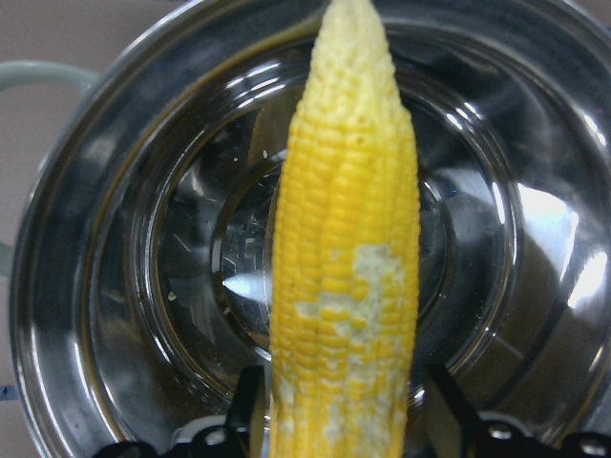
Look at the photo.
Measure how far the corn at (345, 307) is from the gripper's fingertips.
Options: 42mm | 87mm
42mm

